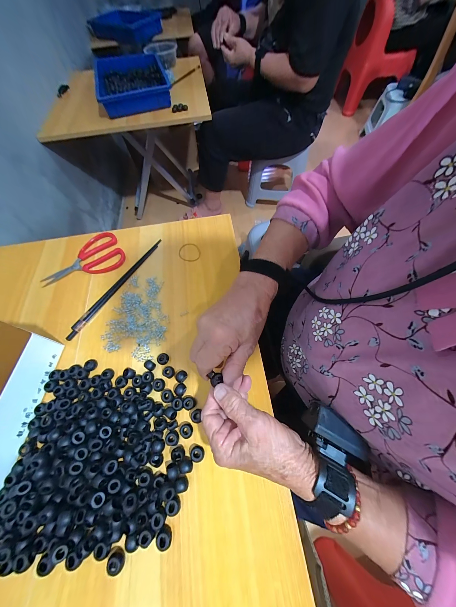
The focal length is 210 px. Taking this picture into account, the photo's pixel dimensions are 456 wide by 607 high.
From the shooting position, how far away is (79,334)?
0.358 meters

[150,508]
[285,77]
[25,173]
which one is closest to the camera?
[150,508]

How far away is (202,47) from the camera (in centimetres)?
124.6

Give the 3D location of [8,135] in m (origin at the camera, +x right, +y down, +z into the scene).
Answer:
(-0.647, -0.494, 0.609)

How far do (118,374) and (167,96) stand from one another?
96.1 cm

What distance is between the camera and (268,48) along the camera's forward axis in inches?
27.04

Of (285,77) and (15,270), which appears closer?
(15,270)

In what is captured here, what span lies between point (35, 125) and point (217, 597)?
1257 mm

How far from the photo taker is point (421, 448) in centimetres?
17.0

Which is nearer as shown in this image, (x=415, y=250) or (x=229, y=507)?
(x=415, y=250)

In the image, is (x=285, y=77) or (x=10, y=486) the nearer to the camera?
(x=10, y=486)

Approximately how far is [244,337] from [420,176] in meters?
0.221

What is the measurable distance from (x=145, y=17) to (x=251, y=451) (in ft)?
6.416

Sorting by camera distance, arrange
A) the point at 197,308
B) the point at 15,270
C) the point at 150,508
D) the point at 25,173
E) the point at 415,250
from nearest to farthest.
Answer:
the point at 415,250 < the point at 150,508 < the point at 197,308 < the point at 15,270 < the point at 25,173

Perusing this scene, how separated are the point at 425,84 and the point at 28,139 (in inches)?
68.70

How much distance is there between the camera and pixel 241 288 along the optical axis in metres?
0.271

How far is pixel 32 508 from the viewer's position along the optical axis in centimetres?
23.9

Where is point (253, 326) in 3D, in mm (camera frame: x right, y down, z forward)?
(29, 27, 238)

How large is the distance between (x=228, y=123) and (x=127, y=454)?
113.3 centimetres

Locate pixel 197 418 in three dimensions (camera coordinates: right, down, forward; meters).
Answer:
(-0.042, 0.158, 0.284)

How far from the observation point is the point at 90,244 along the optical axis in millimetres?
442

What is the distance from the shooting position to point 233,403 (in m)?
0.223

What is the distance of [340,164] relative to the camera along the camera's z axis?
0.258m
